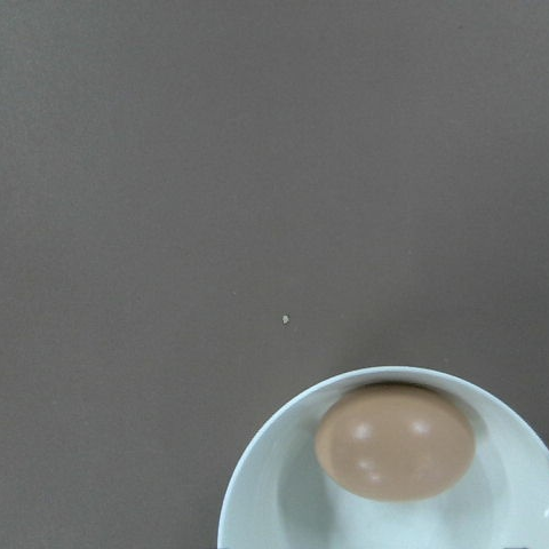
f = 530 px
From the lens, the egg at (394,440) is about 19.1 centimetres away.
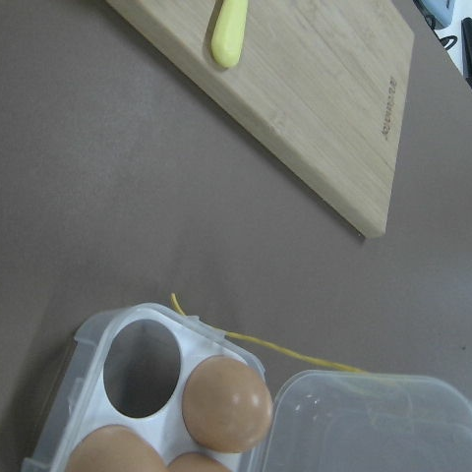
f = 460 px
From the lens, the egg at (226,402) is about 20.3 centimetres away.
